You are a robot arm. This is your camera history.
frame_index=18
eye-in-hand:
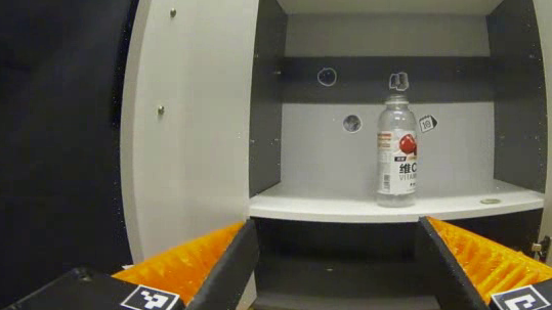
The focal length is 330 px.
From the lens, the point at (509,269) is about 89 millimeters away.
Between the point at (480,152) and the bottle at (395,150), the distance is 312 millimeters.
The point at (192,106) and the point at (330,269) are 489 millimeters apart.
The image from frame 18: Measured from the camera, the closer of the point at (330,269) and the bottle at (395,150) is the bottle at (395,150).
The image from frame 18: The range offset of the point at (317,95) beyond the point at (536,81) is 293 millimeters.
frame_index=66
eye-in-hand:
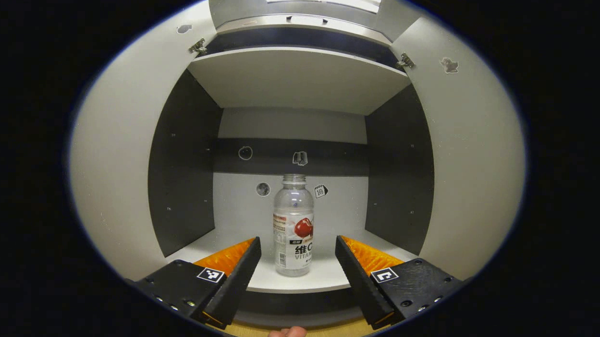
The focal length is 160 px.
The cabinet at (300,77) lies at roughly 272 millimeters from the camera.
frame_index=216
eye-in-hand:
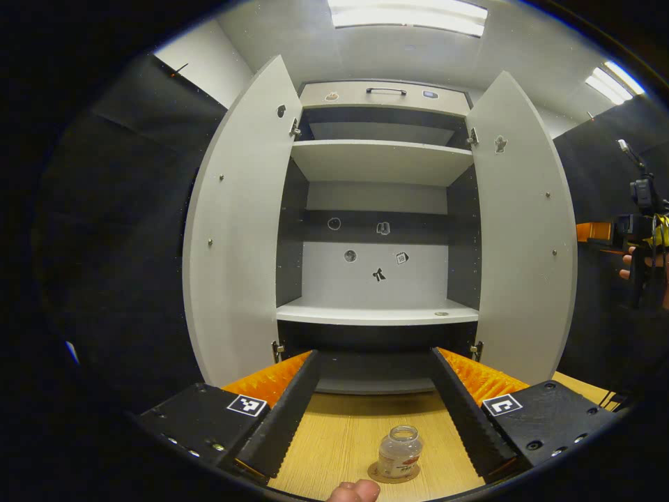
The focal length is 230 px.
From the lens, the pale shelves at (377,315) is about 450 millimeters away.
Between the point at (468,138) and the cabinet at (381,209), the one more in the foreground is the point at (468,138).
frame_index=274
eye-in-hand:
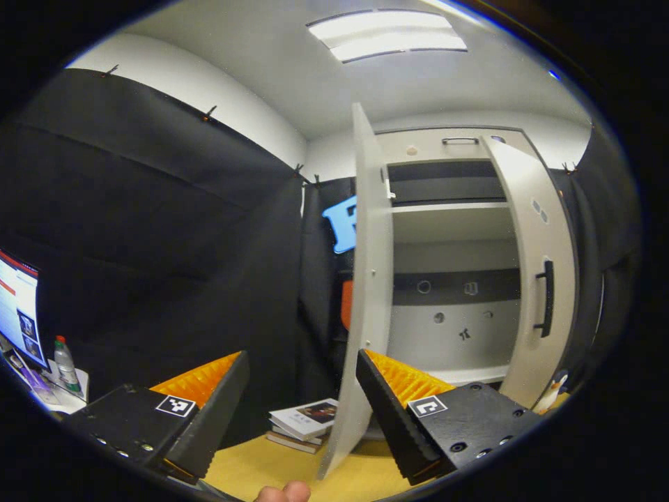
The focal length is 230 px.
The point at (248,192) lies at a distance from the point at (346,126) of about 1454 millimeters.
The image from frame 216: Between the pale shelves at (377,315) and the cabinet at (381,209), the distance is 378 millimeters.
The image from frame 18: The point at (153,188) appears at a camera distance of 241 millimeters.
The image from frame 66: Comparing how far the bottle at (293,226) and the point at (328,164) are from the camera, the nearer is the bottle at (293,226).
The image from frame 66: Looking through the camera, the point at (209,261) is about 82 millimeters away.
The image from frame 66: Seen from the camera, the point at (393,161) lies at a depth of 314 millimeters.
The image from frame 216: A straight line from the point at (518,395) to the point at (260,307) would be 386 millimeters long.
